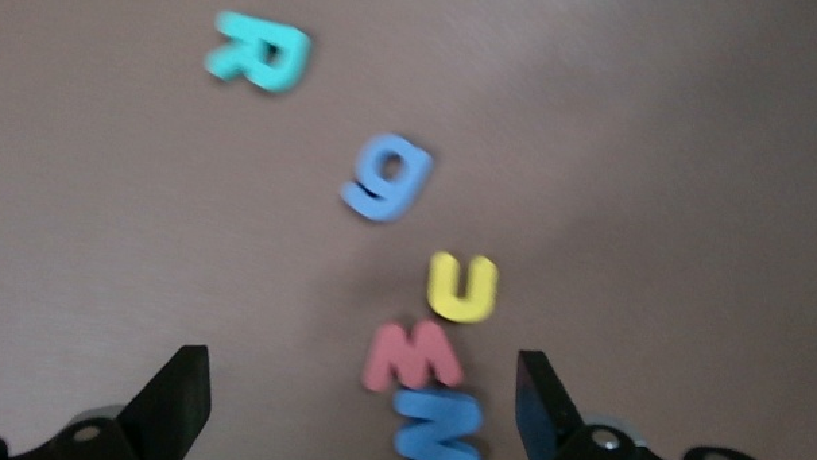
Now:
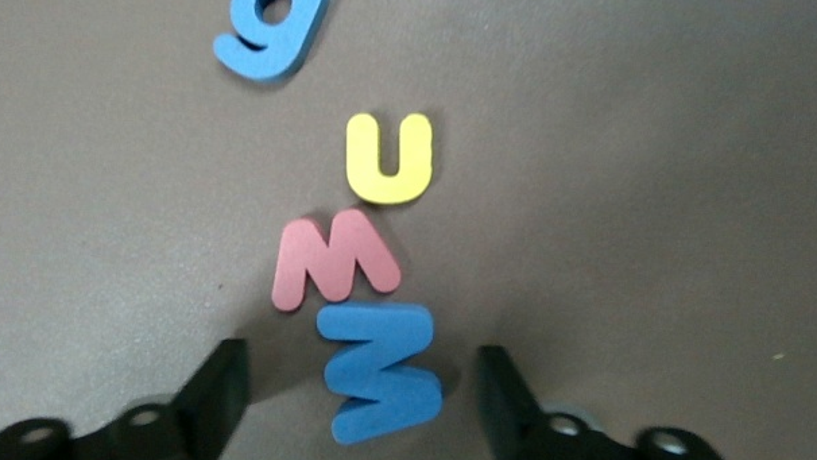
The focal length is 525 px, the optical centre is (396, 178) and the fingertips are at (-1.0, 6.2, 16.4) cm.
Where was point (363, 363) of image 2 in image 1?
[425, 436]
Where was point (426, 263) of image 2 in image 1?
[481, 367]
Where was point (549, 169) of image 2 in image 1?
[581, 308]
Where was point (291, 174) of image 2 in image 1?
[388, 289]
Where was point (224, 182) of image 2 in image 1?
[337, 291]
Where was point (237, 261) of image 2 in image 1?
[338, 347]
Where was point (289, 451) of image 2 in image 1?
out of view
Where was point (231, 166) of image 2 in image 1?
[345, 279]
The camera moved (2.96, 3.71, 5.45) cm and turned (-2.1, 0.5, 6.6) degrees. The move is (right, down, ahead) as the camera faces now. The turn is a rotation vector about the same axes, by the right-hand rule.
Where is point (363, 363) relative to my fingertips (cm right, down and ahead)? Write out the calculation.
In image 1: (425, 436)
Lens distortion: small
With the camera's turn undone = (425, 436) rotated by (2.1, -0.5, -6.6) degrees = (448, 408)
Parallax in x = 448 - 363 = 85 px
Pixels from centre = 448 - 396 = 52 px
Depth = (focal length * move right - pixels from centre * move ahead) / parallax = (525 * 2.96 - 52 * 5.45) / 85 = (1554 - 283.4) / 85 = 1270.6 / 85 = 14.9 cm
Right of the camera = (x - centre x) * depth / focal length = (363 - 396) * 14.9 / 525 = -0.9 cm
Down from the camera = (y - centre y) * depth / focal length = (363 - 178) * 14.9 / 525 = 5.3 cm
Offset = (right, down, depth) - fingertips = (-0.9, 5.3, 14.9) - (-1.0, 6.2, 16.4) = (0.1, -0.9, -1.5) cm
Would the fingertips close on that exact spot? maybe
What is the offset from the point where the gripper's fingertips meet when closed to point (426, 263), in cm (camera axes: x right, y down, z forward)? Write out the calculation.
In image 1: (481, 367)
Lens distortion: small
With the camera's turn undone = (481, 367) rotated by (2.1, -0.5, -6.6) degrees = (495, 335)
Parallax in y = 335 - 263 = 72 px
Pixels from centre = 335 - 178 = 157 px
Depth = (focal length * move down - pixels from centre * move ahead) / parallax = (525 * 3.71 - 157 * 5.45) / 72 = (1947.75 - 855.65) / 72 = 1092.1 / 72 = 15.2 cm
Right of the camera = (x - centre x) * depth / focal length = (426 - 396) * 15.2 / 525 = 0.9 cm
Down from the camera = (y - centre y) * depth / focal length = (263 - 178) * 15.2 / 525 = 2.5 cm
Offset = (right, down, depth) - fingertips = (0.9, 2.5, 15.2) - (-1.0, 6.2, 16.4) = (1.9, -3.7, -1.2) cm
Would the fingertips close on that exact spot? no
